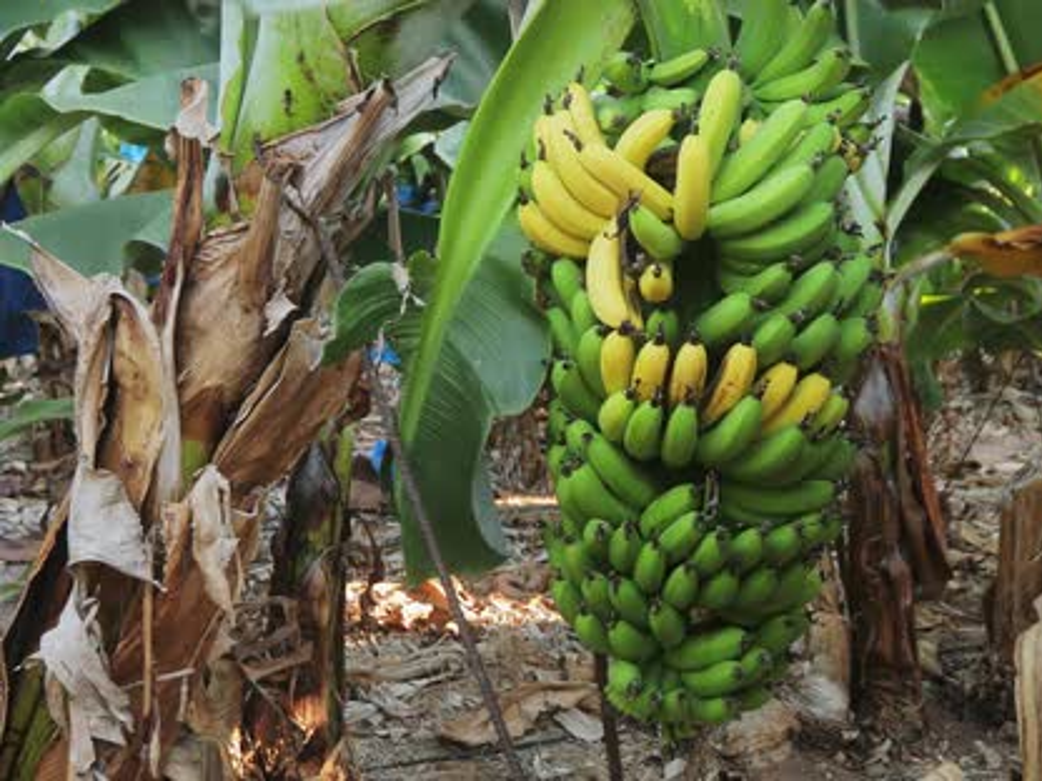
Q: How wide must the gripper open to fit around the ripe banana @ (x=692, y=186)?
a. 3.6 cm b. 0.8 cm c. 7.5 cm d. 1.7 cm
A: a.
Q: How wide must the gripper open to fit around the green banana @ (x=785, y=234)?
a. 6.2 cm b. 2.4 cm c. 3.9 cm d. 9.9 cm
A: c.
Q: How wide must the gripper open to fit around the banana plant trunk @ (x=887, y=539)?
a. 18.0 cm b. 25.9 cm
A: a.
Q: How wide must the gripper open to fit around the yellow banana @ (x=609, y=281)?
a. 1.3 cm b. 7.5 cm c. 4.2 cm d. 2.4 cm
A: c.
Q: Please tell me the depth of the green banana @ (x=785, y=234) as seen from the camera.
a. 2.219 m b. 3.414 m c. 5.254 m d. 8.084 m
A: a.
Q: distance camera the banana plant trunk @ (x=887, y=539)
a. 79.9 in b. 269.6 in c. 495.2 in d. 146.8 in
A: d.
